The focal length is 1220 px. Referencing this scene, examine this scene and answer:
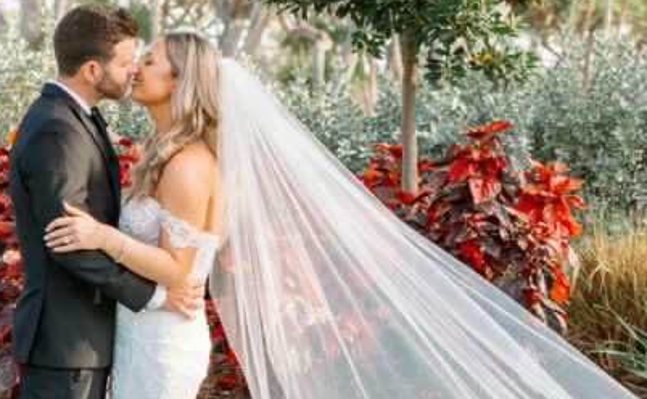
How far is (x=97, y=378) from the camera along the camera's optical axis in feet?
12.5

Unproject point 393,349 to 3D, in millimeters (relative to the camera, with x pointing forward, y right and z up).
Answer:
(3754, 217, -466)

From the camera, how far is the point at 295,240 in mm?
3902

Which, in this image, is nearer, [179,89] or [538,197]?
[179,89]

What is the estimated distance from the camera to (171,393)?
3.78 meters

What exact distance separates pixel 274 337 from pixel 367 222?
19.4 inches

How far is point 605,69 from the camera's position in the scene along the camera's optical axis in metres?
10.9

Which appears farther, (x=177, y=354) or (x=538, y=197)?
(x=538, y=197)

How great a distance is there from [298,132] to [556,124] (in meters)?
6.97

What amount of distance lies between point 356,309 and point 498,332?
0.45m

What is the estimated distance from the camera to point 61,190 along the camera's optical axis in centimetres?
363

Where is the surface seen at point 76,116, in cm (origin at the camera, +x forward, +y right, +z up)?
(374, -75, 25)

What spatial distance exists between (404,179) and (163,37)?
323 centimetres

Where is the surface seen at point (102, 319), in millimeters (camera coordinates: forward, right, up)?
(3801, -688, -373)

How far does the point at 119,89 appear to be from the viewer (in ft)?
12.6

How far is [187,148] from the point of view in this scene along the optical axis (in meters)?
3.73

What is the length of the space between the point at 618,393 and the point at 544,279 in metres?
2.38

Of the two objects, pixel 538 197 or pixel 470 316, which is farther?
pixel 538 197

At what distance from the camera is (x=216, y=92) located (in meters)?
3.77

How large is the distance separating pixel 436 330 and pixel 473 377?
20 cm

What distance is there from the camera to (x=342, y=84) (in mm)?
11553
